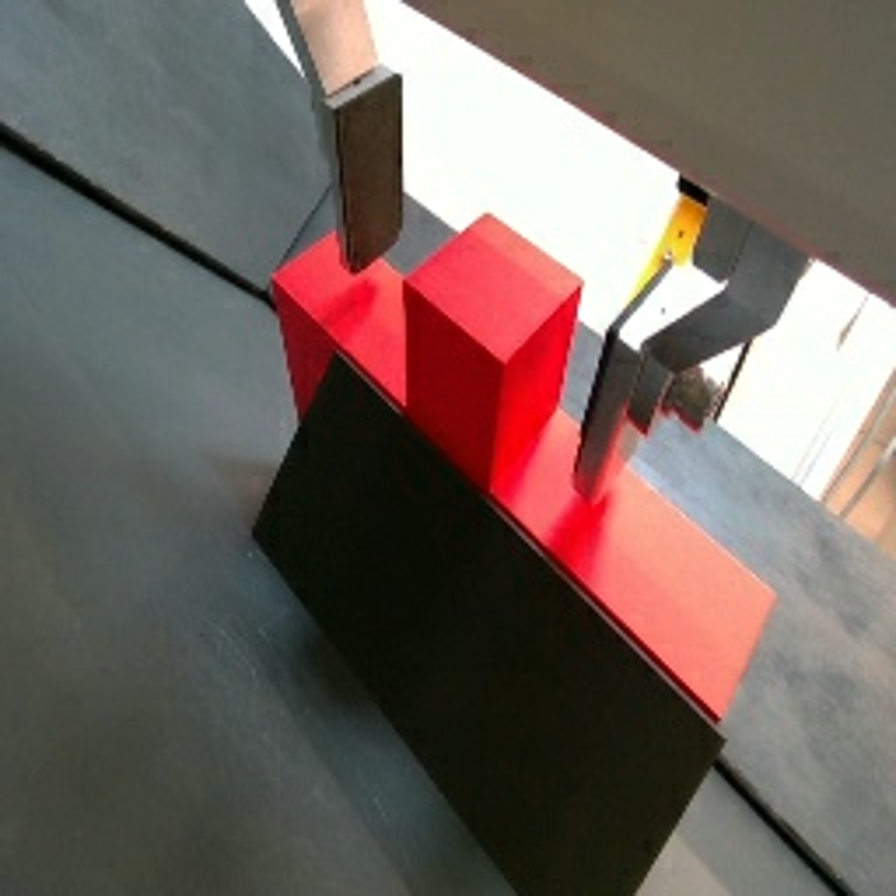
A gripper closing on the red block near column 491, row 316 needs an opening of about 44 millimetres.
